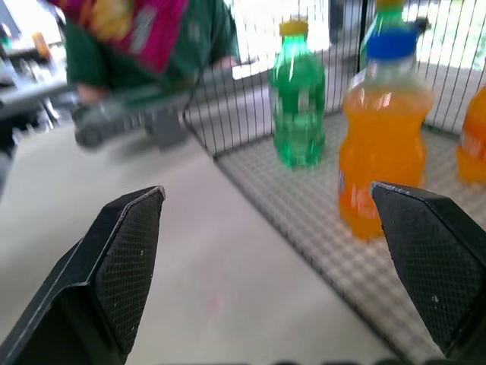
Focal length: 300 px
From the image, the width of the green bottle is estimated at 64 millimetres.
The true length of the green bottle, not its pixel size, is 168 millimetres.
